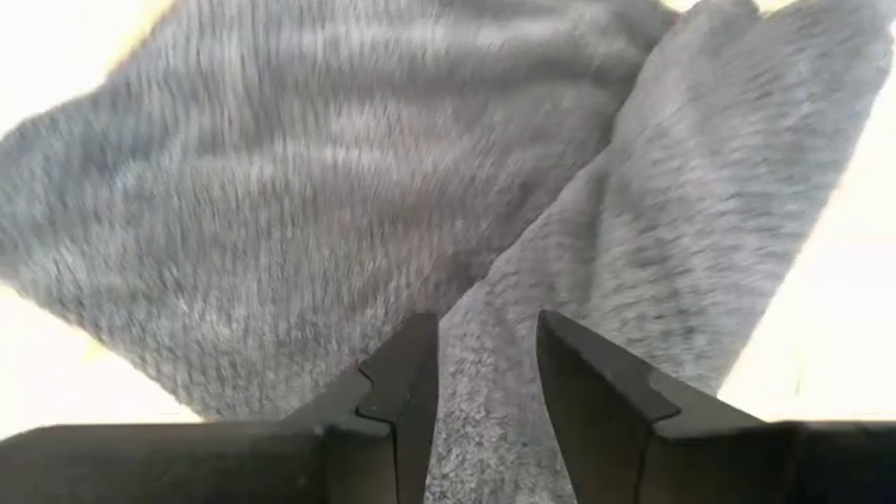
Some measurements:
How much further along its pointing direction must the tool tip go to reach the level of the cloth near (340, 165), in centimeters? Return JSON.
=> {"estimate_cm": 17.3}
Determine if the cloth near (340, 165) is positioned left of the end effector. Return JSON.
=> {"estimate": true}
